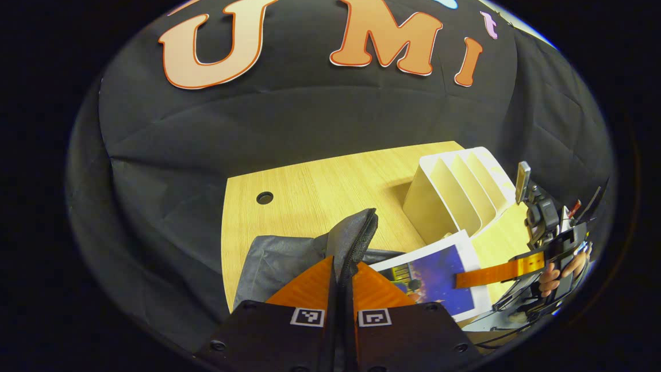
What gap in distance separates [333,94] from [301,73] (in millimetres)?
124

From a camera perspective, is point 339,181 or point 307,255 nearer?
point 307,255

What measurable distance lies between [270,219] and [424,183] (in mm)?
439

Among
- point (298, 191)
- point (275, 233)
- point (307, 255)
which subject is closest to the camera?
point (307, 255)

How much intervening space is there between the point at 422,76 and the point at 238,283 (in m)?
0.91

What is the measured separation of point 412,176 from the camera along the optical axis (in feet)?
2.16

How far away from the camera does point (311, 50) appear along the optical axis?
1.132 feet

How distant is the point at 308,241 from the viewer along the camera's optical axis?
1.382ft

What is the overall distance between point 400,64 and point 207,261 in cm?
122.1

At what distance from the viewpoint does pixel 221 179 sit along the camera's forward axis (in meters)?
0.62

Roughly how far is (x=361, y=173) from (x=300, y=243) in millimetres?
376

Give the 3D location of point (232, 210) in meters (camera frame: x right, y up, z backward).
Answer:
(-0.322, -0.091, -0.538)

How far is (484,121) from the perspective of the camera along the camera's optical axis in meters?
0.66

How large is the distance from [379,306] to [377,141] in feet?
2.39

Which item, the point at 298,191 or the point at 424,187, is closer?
the point at 424,187

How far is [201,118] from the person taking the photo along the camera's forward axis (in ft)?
1.33

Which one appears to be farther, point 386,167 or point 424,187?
point 386,167

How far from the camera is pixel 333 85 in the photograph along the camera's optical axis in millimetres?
460

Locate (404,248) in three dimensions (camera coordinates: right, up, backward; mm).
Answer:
(198, -191, -443)

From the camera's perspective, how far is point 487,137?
2.495ft

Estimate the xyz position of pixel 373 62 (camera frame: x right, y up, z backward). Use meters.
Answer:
(0.122, 0.411, -0.413)

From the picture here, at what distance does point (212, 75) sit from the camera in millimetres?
315

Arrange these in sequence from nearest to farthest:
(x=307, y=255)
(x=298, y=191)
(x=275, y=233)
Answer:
1. (x=307, y=255)
2. (x=275, y=233)
3. (x=298, y=191)
